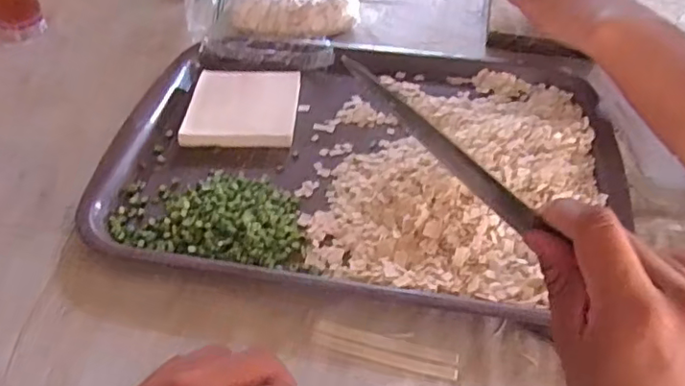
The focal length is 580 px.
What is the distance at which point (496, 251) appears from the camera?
16.63 inches

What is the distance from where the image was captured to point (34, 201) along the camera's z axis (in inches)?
18.93

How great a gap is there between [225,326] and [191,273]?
0.161 ft

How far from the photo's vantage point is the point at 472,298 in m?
0.398

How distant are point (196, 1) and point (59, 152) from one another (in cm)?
23.7

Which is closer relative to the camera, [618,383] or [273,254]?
[618,383]

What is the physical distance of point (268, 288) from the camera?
40.9 centimetres

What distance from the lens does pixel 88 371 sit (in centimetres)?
37.3

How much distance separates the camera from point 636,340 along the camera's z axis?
0.823 feet

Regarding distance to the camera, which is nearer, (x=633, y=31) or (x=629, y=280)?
(x=629, y=280)

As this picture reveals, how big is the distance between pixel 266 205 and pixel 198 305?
0.096 m

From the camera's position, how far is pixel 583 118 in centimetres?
52.1

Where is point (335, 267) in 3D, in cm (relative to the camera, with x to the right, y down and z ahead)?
(-0.5, 5.4, 41.9)

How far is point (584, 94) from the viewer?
55.3cm

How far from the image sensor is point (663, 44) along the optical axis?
0.458 m

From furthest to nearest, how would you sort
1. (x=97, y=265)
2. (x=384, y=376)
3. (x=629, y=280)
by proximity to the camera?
1. (x=97, y=265)
2. (x=384, y=376)
3. (x=629, y=280)

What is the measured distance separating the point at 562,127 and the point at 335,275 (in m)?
0.251

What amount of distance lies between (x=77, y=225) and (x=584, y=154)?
417mm

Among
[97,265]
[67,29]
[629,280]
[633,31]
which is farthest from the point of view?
[67,29]

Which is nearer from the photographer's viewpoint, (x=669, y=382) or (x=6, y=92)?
(x=669, y=382)

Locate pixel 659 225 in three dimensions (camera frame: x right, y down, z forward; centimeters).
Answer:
(24.9, 2.5, 45.4)

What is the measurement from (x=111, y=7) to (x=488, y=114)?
1.564ft

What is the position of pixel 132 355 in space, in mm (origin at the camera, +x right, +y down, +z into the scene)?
(-138, 107, 381)
